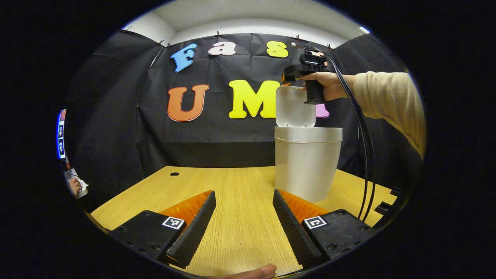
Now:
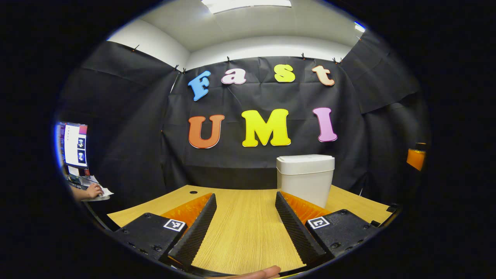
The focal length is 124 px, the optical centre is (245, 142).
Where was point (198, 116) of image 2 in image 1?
[180, 87]
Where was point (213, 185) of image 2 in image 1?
[196, 163]
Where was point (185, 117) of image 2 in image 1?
[164, 89]
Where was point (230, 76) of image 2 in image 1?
[218, 48]
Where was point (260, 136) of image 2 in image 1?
[249, 107]
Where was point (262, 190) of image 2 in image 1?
[252, 168]
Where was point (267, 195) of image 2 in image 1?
[259, 174]
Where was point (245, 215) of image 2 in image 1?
[241, 197]
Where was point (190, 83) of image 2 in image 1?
[172, 56]
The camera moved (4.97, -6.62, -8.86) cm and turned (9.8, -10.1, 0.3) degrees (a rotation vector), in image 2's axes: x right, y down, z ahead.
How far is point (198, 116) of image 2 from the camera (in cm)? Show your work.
Match in image 1: (180, 87)
Lens distortion: too large to triangulate
Depth by eye ≈ 88.7 cm
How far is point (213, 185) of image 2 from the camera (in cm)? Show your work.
Match in image 1: (196, 163)
Lens distortion: too large to triangulate
Depth by eye ≈ 79.6 cm
